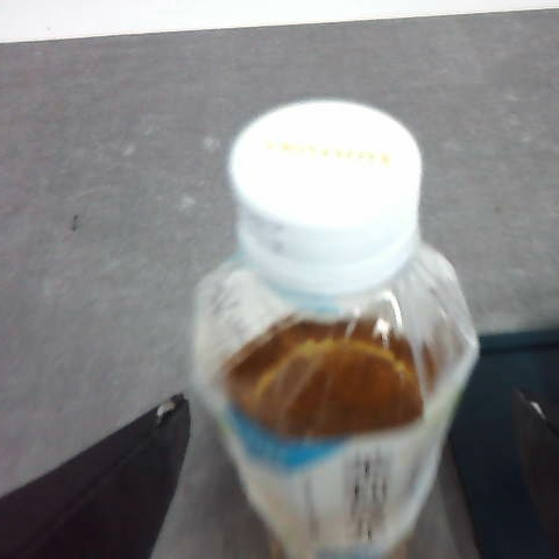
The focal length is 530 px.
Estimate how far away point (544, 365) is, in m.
0.304
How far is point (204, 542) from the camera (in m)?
0.246
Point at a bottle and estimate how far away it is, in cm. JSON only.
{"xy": [326, 386], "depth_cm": 10.6}
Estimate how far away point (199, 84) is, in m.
0.493
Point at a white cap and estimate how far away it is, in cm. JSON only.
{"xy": [326, 163], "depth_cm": 9.4}
